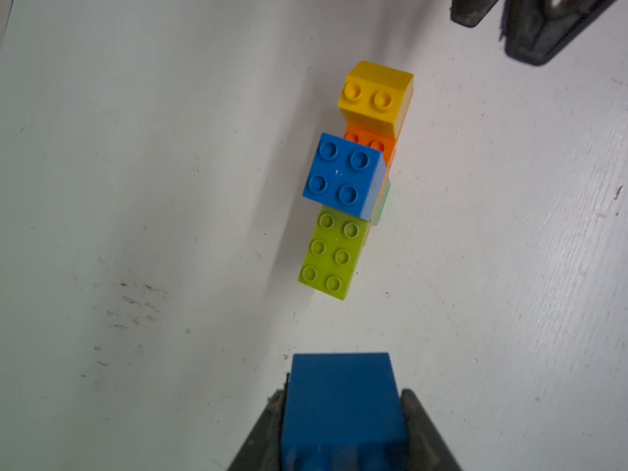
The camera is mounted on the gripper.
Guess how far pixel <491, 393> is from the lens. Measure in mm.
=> 212
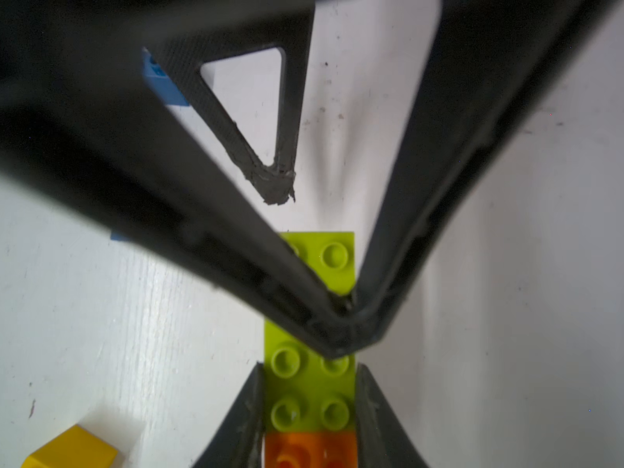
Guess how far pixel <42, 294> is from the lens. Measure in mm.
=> 167
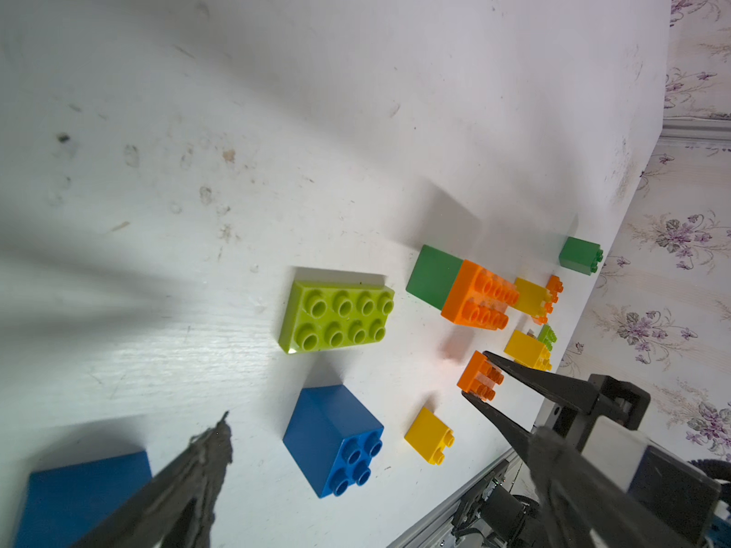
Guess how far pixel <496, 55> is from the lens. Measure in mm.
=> 185
